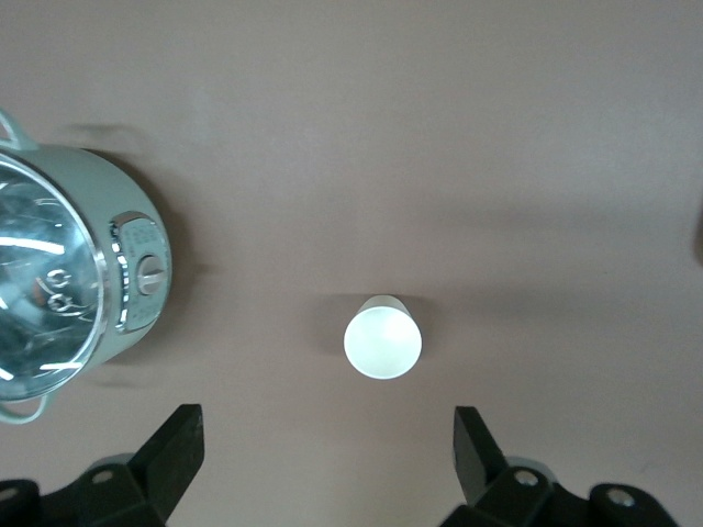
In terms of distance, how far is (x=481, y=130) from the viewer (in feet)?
1.495

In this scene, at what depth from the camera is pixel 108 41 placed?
0.463 m

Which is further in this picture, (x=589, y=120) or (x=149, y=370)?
(x=149, y=370)

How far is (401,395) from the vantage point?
0.527m

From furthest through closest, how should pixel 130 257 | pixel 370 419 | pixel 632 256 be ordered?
pixel 370 419, pixel 632 256, pixel 130 257

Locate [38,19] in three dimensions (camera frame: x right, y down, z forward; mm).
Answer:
(-346, -273, 464)

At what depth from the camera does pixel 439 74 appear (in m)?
0.447

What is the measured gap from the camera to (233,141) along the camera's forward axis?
47.7 cm

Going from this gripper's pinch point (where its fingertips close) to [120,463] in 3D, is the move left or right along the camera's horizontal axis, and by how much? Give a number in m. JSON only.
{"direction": "left", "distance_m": 0.055}

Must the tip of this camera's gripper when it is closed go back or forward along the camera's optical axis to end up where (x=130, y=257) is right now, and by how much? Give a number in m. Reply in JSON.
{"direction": "forward", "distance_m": 0.237}

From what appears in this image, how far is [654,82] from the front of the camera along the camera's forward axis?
17.09 inches

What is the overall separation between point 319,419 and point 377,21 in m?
0.468

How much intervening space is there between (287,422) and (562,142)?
0.464 metres

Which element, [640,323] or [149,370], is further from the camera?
[149,370]

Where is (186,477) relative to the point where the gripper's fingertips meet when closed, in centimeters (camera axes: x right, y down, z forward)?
(-4.4, 0.5, -2.8)

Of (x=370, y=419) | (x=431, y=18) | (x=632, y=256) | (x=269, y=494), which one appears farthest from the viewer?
(x=269, y=494)

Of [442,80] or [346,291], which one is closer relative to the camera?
[442,80]

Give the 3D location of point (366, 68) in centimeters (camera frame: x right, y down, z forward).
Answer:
(1.2, -21.2, 45.1)

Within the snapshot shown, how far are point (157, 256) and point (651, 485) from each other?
647mm

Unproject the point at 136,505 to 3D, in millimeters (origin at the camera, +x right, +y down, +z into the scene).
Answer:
(-49, 54, 96)

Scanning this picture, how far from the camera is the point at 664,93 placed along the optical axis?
0.436 m

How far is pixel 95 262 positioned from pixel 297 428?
1.035ft

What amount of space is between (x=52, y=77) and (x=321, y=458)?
1.825ft

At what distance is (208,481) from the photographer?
0.575 metres

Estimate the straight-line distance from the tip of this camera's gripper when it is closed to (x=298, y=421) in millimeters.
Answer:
409

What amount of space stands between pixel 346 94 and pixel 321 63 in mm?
42

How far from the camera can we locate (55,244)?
17.85 inches
